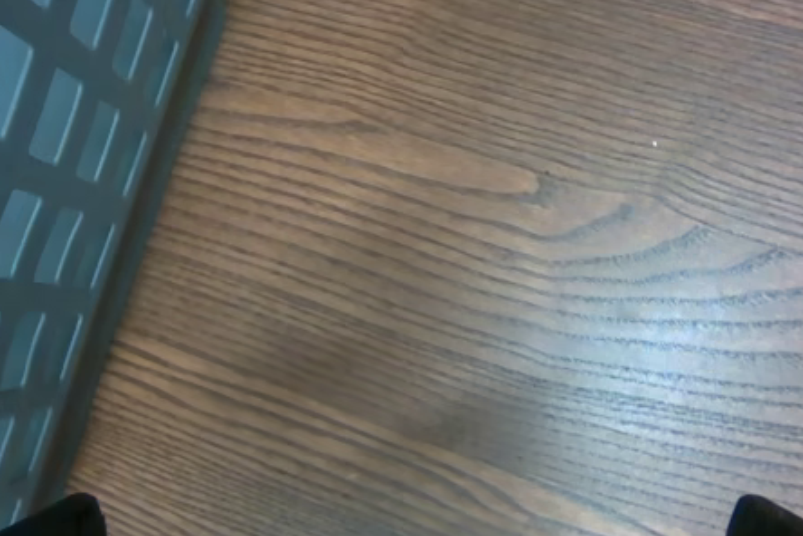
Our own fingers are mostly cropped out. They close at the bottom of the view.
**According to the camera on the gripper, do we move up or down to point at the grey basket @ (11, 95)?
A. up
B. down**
A

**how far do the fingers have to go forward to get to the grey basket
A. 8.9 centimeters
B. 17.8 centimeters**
A

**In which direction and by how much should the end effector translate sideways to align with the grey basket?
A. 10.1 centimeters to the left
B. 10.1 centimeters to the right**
A

